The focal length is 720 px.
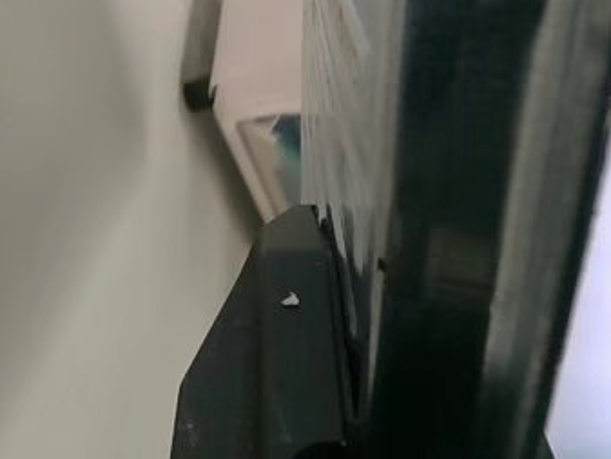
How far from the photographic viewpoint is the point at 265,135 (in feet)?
1.224

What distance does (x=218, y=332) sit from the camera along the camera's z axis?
69mm

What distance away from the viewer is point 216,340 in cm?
6.9

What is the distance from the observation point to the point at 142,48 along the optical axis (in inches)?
13.18

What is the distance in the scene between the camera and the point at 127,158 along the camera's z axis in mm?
296

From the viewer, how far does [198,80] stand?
36.3 centimetres

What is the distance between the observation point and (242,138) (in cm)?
37.4
